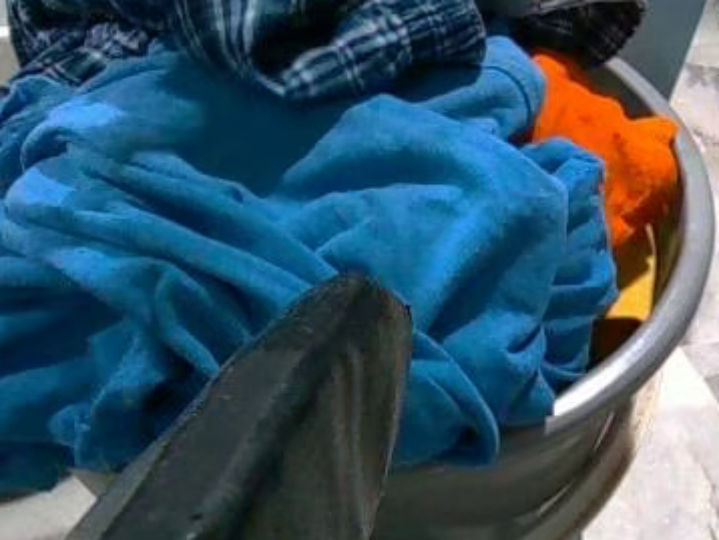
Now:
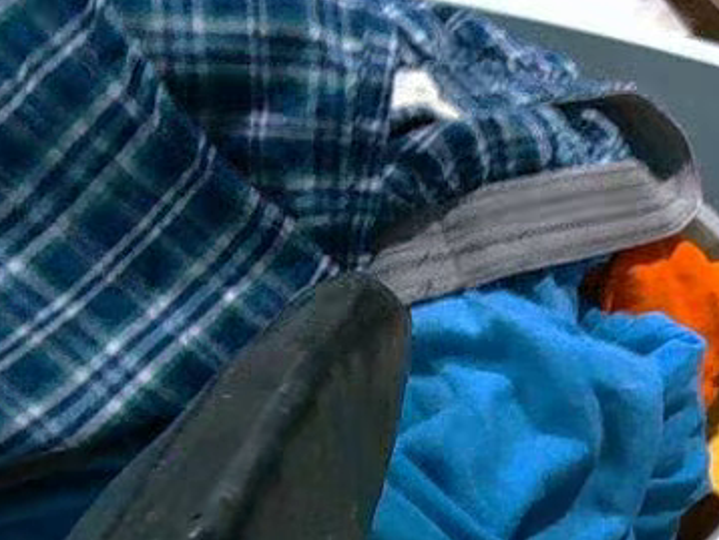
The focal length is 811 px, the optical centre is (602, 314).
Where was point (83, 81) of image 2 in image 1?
out of view
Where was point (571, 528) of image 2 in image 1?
[485, 325]
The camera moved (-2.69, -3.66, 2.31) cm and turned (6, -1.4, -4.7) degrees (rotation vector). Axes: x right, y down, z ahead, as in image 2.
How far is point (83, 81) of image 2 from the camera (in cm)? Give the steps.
Same point in image 1: out of view, so can't triangulate
Estimated depth: about 20.2 cm
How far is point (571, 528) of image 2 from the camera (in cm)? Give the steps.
Same point in image 1: (485, 325)
Lens distortion: small
With the camera's turn undone = (485, 325) rotated by (-6, 1.4, 4.7) degrees = (500, 401)
Parallax in y = 401 - 528 = -127 px
Pixels from centre = 401 - 314 = 87 px
Depth = (focal length * move down - pixels from centre * move ahead) / parallax = (811 * (-3.66) - 87 * 2.31) / (-127) = (-2968.26 - 200.97) / (-127) = -3169.23 / (-127) = 25.0 cm
